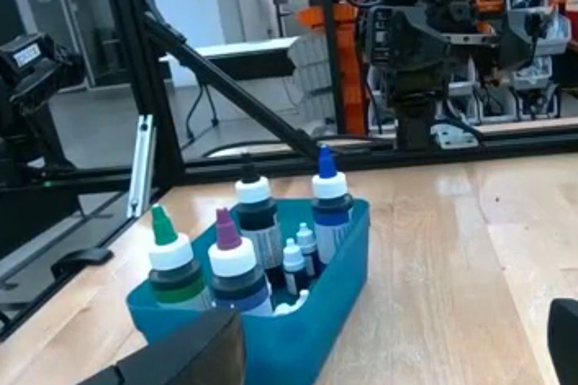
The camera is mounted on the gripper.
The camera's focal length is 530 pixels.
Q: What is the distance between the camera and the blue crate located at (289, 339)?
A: 12.6 inches
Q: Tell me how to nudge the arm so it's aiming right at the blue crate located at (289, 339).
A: left 1.8 inches, then down 4.7 inches
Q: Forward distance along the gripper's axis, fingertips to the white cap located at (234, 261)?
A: 8.0 inches
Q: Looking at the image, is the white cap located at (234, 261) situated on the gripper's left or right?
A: left
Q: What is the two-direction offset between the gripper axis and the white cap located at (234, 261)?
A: left 3.2 inches, then down 3.1 inches
